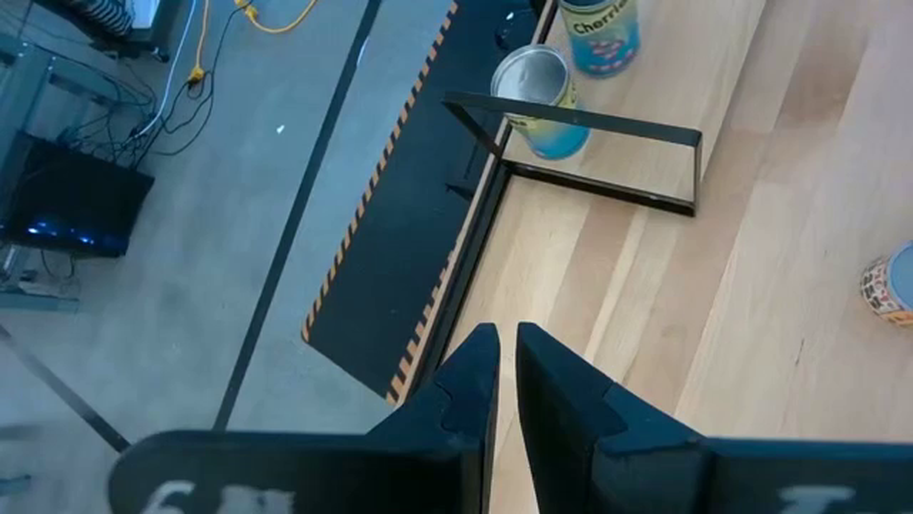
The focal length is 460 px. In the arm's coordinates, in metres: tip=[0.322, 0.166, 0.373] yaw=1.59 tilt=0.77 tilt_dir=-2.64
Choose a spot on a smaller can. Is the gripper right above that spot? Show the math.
Smaller can: at (886, 284)
Going straight down, the gripper lands at: (638, 395)
Error right in the image: about 0.186 m
Error up in the image: about 0.072 m
Image right, in the arm's axes = (cos(yaw), sin(yaw)) = (cos(1.59), sin(1.59)) = (-0.019, 1.000)
Image up, in the arm's axes = (-sin(yaw), cos(yaw)) = (-1.000, -0.019)
Move = error right * image right + error up * image up = 0.186 * (-0.019, 1.000) + 0.072 * (-1.000, -0.019) = (-0.076, 0.185) m
New position = tip + move = (0.322, 0.166) + (-0.076, 0.185) = (0.246, 0.351) m
Length of the move = sqrt((-0.076)^2 + 0.185^2) = 0.200 m
Lined up (within 0.02 m)? 0.200 >= 0.02, so no
